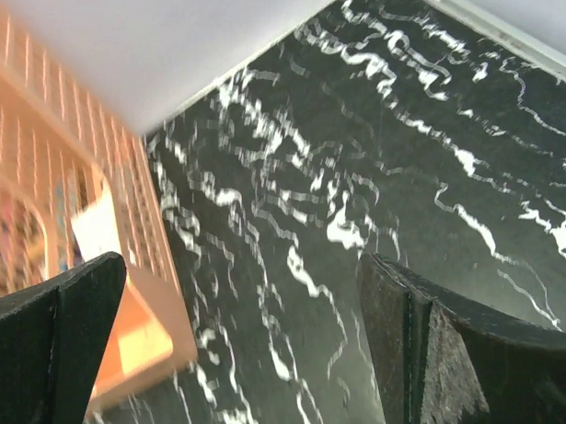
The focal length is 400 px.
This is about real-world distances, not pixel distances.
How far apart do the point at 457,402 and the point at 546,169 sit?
0.322m

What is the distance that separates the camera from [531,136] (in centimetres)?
35.2

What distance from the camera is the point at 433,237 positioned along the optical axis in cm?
34.1

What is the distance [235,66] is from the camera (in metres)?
0.543

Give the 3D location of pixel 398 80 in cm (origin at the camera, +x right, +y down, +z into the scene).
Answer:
(12.2, -14.0, 43.1)

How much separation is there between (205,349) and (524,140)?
1.104 ft

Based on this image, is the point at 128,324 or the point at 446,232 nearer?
the point at 446,232

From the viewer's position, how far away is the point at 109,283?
0.431ft

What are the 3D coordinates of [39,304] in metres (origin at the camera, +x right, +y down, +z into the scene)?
(-0.057, 0.022, 0.089)

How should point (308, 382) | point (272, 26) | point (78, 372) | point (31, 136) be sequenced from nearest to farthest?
1. point (78, 372)
2. point (308, 382)
3. point (31, 136)
4. point (272, 26)

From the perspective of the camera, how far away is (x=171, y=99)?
54.1 cm

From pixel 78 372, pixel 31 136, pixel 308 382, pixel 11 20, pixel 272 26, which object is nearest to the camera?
pixel 78 372

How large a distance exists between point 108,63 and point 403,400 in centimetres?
49.8

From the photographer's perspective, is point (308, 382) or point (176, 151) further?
point (176, 151)

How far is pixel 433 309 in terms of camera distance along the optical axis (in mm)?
90

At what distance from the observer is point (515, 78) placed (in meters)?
0.384

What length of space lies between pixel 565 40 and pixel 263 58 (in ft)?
1.069

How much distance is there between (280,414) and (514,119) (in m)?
0.324

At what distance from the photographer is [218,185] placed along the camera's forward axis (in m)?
0.451

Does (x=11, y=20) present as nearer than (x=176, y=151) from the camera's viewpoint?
Yes

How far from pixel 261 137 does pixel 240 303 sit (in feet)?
0.636

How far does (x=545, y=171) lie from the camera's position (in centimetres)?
33.4

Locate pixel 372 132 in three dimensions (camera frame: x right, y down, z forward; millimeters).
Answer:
(90, -80, 411)
